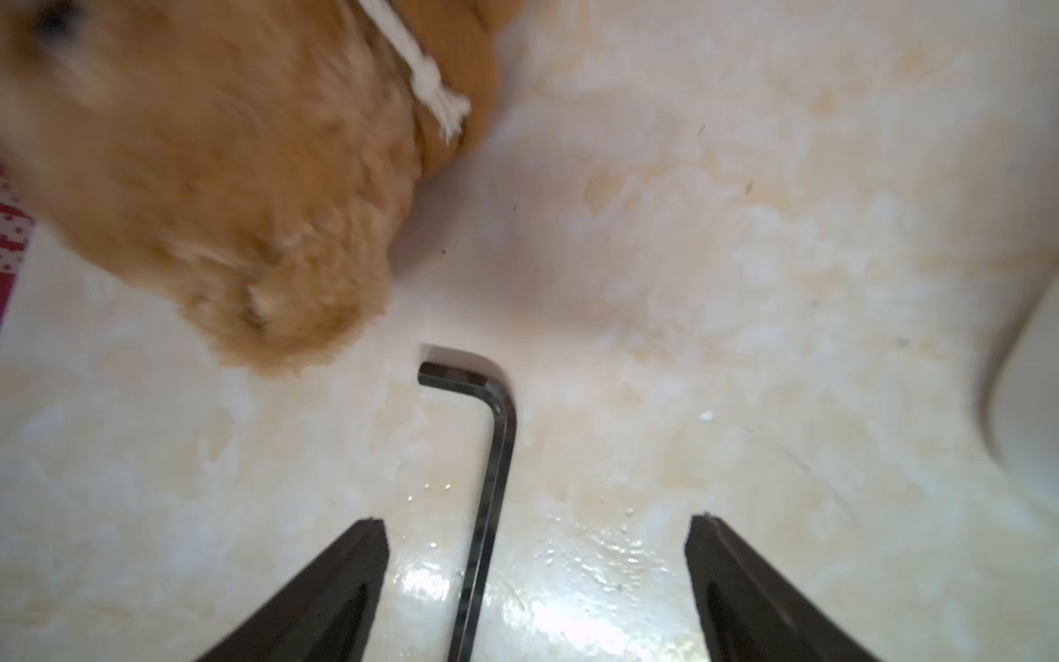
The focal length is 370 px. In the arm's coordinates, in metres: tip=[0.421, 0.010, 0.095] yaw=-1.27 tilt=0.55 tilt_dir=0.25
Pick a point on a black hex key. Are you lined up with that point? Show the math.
Black hex key: pixel (495, 453)
Where the gripper would land: (528, 458)
Offset right in the image ≈ -0.015 m
Offset up in the image ≈ 0.003 m
Image right, in the arm's axes = (cos(yaw), sin(yaw)) = (cos(-1.27), sin(-1.27)) = (0.296, -0.955)
Image up, in the arm's axes = (-sin(yaw), cos(yaw)) = (0.955, 0.296)
Move = offset right × image right + offset up × image up = -0.015 × (0.296, -0.955) + 0.003 × (0.955, 0.296) = (-0.002, 0.015) m
Target = tip + move = (0.421, 0.010) + (-0.002, 0.015) = (0.419, 0.025) m
Distance to move = √((-0.002)² + 0.015²) = 0.015 m
Lined up (within 0.02 m)? 0.015 < 0.02, so yes
